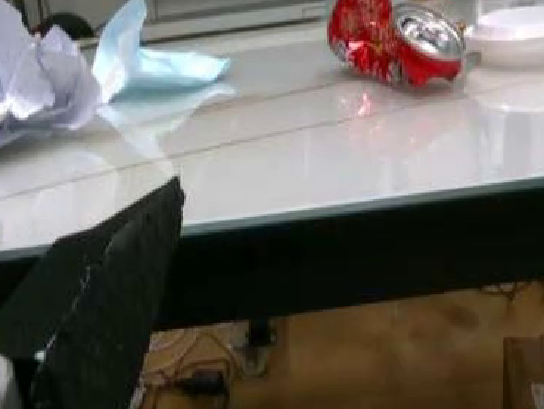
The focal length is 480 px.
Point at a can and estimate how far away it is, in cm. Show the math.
Position in the image: (431, 46)
Endpoints: (425, 8), (433, 76)
Size in pixels = √((433 − 425)² + (76 − 8)²) = 68 px
True size ≈ 4.6 cm
Depth = focal length × true size / size in pixels = 480 × 4.6 / 68 = 32.5 cm
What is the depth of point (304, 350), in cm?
144.2
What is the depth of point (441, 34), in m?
0.32
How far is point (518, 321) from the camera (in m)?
1.46
